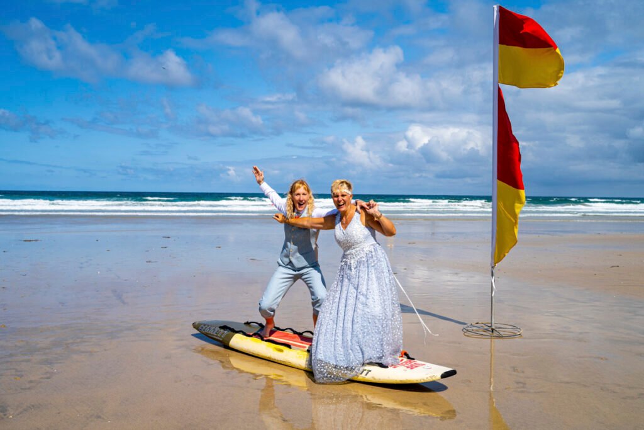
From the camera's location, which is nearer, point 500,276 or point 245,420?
point 245,420

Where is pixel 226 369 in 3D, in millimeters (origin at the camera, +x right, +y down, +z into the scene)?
(-961, 1554, 5371)

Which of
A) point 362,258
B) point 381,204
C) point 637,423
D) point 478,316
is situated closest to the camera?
point 637,423

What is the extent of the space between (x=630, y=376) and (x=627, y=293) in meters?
4.58

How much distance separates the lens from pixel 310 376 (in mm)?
5164

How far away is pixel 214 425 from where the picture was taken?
3986mm

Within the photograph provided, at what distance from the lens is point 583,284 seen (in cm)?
992

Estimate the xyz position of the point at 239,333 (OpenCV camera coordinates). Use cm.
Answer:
(-95, 136, 614)

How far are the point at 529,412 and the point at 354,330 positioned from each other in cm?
160

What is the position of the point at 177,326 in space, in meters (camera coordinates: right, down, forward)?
(-1.87, 1.44, 6.88)

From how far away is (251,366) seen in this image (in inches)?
216

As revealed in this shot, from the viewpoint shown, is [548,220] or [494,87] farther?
[548,220]

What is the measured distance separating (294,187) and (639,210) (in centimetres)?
5269

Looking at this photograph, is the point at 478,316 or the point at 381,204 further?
the point at 381,204

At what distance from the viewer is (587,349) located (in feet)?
19.4

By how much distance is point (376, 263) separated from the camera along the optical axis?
5035mm

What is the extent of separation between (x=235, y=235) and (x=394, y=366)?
1404cm

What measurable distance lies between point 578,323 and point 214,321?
4.72m

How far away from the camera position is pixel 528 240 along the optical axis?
18047mm

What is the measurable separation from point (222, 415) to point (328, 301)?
1506 mm

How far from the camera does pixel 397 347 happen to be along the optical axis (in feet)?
16.5

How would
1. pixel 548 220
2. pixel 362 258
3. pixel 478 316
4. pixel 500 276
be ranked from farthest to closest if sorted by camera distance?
pixel 548 220 > pixel 500 276 > pixel 478 316 > pixel 362 258

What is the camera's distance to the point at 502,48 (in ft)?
22.1
